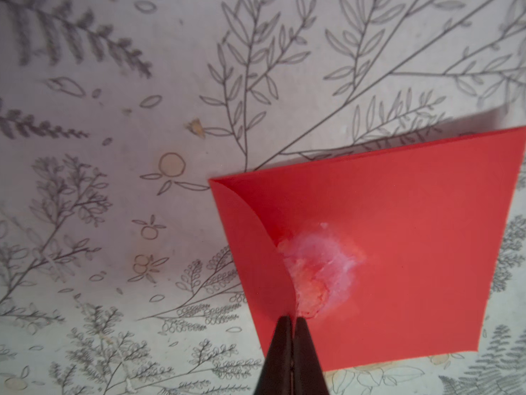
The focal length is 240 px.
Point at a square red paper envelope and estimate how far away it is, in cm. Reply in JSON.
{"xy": [376, 230], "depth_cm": 9.3}
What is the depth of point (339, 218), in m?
0.089
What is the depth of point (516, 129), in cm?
8.2
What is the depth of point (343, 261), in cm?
9.7
